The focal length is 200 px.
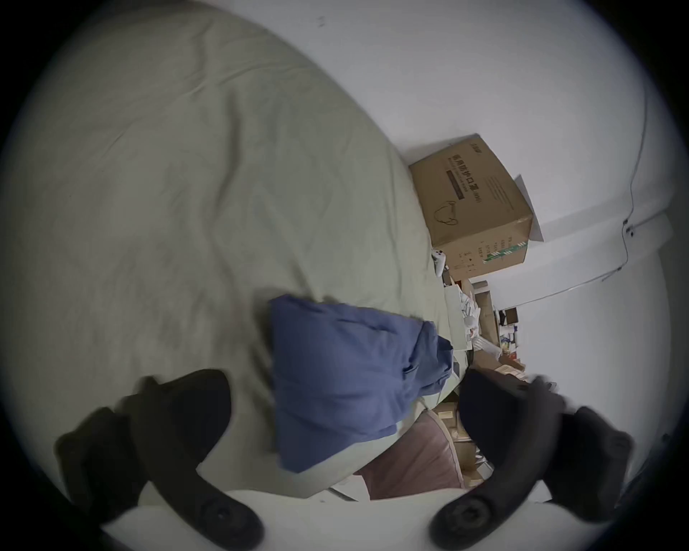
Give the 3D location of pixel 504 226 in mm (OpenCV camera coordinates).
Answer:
(671, -212, 674)

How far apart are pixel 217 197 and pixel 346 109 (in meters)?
0.648

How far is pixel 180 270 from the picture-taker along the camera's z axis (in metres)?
0.118

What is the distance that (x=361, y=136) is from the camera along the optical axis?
54.3cm

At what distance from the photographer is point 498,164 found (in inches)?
28.39

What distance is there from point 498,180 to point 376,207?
76.8 cm

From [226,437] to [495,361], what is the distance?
1703 millimetres

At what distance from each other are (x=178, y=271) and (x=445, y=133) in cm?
128.8

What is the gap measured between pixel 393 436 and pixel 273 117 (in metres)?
0.577

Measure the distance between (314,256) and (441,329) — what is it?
0.581 metres

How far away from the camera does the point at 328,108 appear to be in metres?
0.425

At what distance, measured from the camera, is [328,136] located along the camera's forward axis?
14.40 inches

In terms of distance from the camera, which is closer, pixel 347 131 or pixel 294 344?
pixel 294 344

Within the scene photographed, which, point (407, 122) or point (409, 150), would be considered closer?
point (407, 122)

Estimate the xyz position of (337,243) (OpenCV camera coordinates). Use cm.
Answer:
(-1.1, -4.6, 28.1)

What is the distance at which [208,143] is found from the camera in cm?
15.2

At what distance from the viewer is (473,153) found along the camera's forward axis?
2.705ft

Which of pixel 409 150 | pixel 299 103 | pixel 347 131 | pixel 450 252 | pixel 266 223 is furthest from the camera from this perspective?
pixel 409 150

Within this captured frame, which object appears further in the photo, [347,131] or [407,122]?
[407,122]

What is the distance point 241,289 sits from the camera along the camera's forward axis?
0.156m

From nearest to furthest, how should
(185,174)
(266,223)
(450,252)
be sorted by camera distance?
(185,174) → (266,223) → (450,252)

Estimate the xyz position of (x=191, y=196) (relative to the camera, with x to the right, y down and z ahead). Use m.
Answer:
(-0.131, -0.069, 0.135)

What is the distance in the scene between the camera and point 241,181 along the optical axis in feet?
0.589
